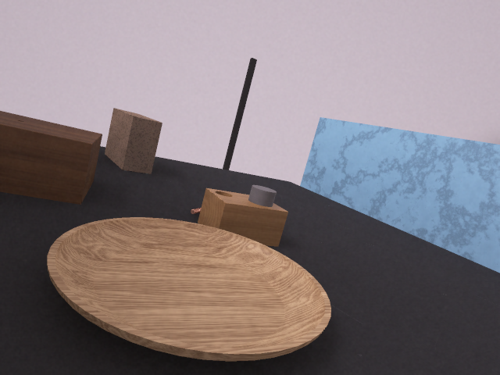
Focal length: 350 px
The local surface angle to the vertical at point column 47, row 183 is 0°.
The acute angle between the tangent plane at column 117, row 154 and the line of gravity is 0°.
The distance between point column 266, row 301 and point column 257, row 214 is 0.134 meters.
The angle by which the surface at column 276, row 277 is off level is 23°.
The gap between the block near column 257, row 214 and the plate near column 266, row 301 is 0.021 meters.
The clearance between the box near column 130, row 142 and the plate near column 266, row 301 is 0.300 meters.
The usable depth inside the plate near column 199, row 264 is 0.016 meters.
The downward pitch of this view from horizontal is 9°.
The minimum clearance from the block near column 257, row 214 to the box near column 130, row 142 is 0.241 meters.
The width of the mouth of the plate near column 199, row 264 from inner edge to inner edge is 0.179 meters.
